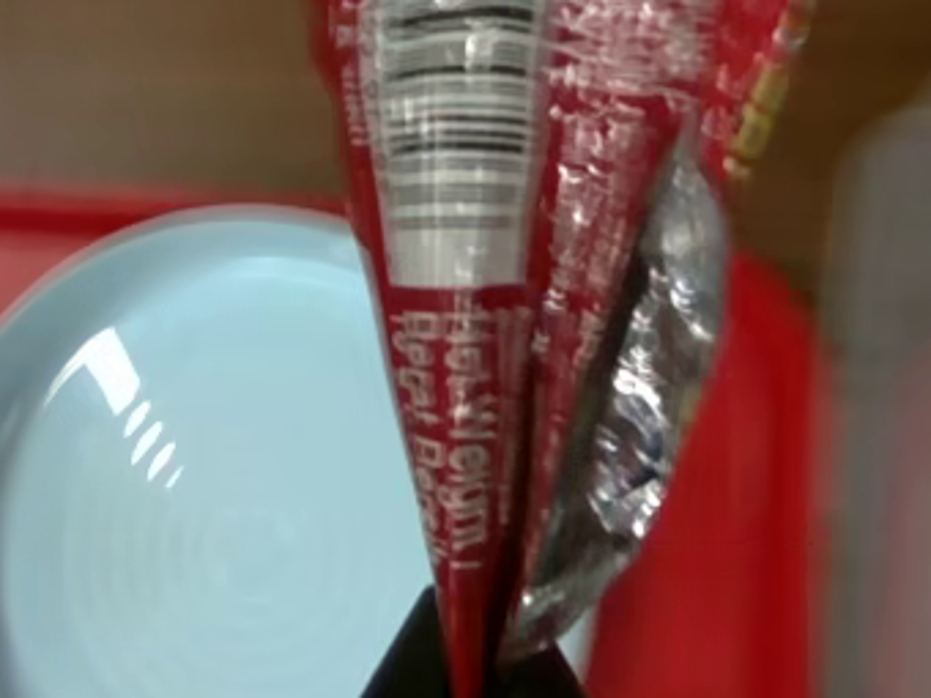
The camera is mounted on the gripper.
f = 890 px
> Lateral offset, tool tip to the plate at 168,573? (Unit: cm) Return JSON. Use signs: + is left.
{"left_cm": 8.7}
> Along the gripper's pointing direction, would the plate at 168,573 lie beyond a 30 cm advance? Return JSON.
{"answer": false}
